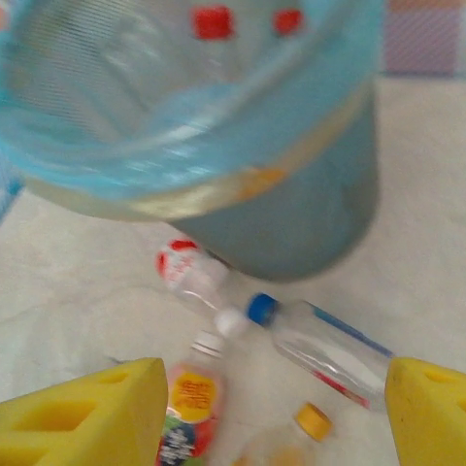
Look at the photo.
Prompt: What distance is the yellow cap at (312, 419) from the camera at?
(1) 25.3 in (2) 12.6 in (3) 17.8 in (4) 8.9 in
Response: (2)

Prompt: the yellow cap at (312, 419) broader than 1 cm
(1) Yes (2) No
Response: (1)

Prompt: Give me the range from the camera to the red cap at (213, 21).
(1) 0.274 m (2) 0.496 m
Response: (1)

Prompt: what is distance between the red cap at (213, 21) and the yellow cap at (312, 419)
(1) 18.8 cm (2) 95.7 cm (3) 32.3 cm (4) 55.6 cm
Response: (3)

